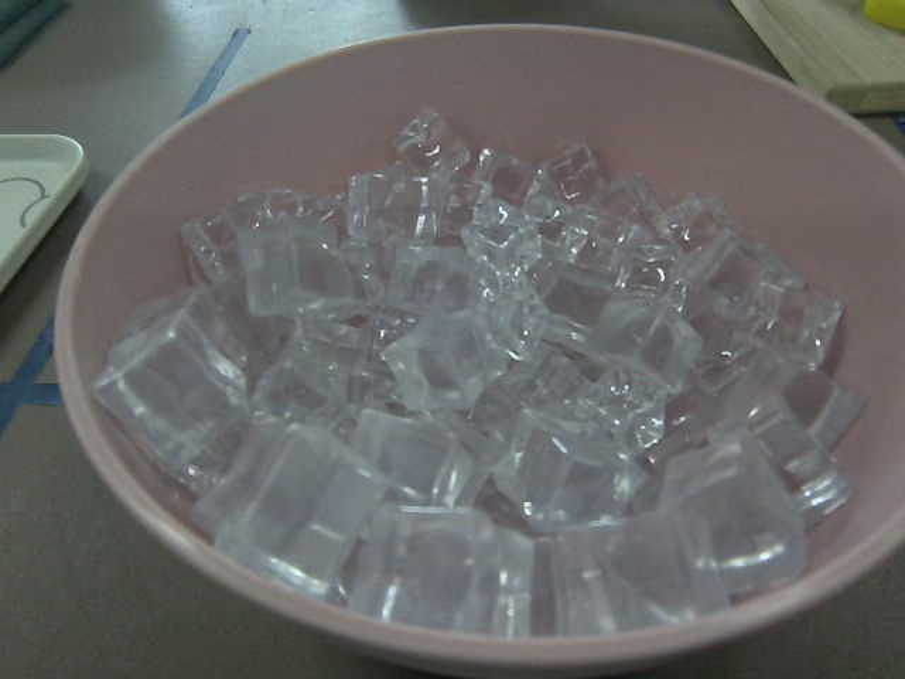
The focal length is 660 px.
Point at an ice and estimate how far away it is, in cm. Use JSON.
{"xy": [441, 569], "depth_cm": 12.2}
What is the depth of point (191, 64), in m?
0.427
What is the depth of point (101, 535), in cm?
20.5
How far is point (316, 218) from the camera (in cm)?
19.7
